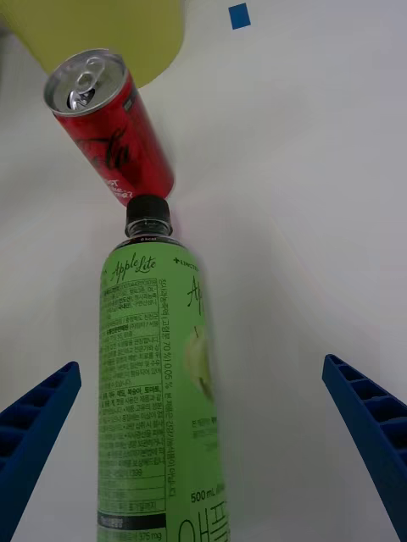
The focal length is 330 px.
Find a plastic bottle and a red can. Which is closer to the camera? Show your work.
Plastic bottle: pixel (157, 381), depth ≈ 16.1 cm
Red can: pixel (111, 127), depth ≈ 19.5 cm
Compare the depths: 16.1 < 19.5
Closer to the camera: plastic bottle
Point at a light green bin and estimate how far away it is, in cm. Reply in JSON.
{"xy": [111, 30], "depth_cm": 27.8}
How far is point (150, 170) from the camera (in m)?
0.241
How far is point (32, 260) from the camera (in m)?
0.281
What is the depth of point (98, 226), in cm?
28.0
